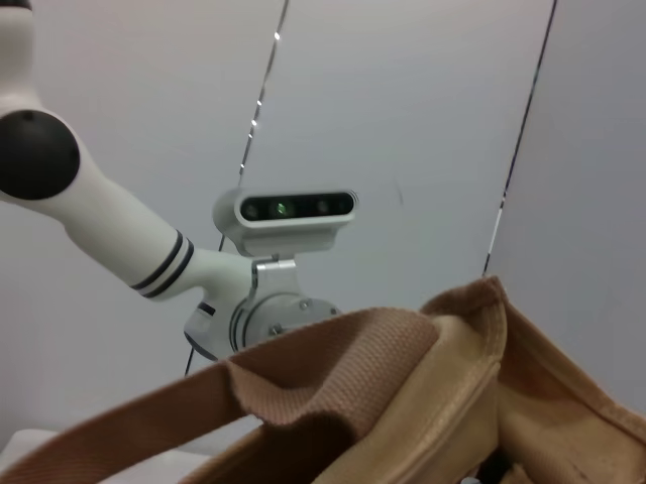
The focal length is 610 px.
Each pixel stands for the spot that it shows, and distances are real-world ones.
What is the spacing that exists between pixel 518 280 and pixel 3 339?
2.257 feet

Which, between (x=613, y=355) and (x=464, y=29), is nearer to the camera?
(x=613, y=355)

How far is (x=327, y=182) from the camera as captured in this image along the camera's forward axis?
862 mm

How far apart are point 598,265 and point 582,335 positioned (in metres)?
0.087

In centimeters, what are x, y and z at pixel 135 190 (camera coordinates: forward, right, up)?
(80.3, -25.4, 7.0)

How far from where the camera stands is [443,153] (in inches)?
35.38

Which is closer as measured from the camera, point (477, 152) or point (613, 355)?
point (613, 355)

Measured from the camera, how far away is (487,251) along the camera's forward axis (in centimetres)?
93.1

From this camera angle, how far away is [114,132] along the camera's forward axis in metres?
0.790

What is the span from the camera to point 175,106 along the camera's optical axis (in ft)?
2.635

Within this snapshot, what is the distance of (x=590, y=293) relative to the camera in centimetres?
75.4

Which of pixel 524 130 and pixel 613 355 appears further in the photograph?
pixel 524 130

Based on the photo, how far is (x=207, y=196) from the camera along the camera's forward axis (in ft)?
2.707

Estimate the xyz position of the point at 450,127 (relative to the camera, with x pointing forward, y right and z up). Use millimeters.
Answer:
(897, 177, 170)

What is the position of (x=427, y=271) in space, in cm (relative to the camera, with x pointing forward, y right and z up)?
(91.3, 14.6, -4.3)

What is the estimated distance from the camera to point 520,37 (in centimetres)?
90.6

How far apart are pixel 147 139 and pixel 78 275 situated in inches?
7.77

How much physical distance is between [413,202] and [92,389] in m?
0.511

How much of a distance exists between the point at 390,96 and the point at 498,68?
6.75 inches

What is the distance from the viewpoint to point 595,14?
83.6 centimetres

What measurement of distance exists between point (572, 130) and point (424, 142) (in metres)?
0.199
